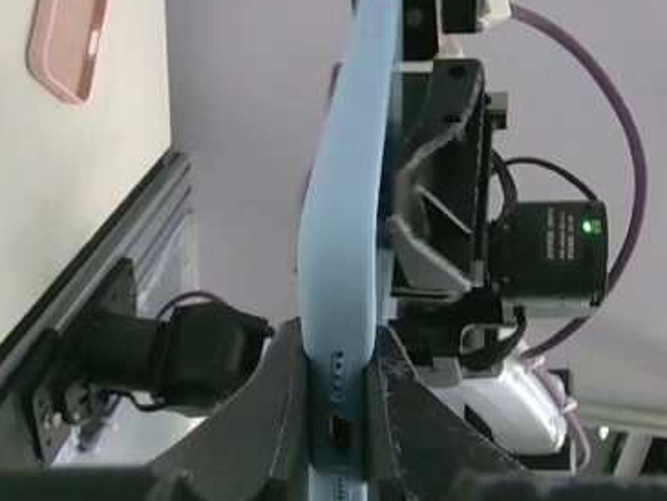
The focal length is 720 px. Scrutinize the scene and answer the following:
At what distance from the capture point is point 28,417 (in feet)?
1.701

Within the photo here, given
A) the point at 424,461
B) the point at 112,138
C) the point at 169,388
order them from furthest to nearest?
the point at 112,138
the point at 169,388
the point at 424,461

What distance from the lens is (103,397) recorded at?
63.9 cm

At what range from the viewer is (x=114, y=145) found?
631 millimetres

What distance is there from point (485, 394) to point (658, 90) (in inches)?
16.83

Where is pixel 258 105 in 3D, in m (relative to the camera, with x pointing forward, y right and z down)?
(0.809, -0.084, -0.163)

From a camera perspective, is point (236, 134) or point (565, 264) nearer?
point (565, 264)

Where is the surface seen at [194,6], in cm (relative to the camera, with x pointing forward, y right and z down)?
(75.5, -14.6, -25.6)

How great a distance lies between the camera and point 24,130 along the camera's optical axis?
47.8cm

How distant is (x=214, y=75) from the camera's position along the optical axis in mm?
795

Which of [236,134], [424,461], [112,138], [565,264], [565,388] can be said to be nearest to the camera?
[424,461]

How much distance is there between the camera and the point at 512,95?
2.526ft

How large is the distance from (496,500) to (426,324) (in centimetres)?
38.2

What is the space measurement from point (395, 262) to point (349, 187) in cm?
14.1

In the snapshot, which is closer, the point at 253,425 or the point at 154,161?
the point at 253,425

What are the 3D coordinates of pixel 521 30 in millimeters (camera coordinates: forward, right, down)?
(733, 194, -227)

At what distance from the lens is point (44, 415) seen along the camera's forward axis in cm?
53.4

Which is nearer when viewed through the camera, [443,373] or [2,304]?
[443,373]

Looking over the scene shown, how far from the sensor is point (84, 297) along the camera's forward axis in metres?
0.595

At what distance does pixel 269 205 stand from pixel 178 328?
0.327 metres

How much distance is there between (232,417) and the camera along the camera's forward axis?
0.307ft

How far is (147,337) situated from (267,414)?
51.3cm

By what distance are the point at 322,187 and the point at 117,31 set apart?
1.812 feet
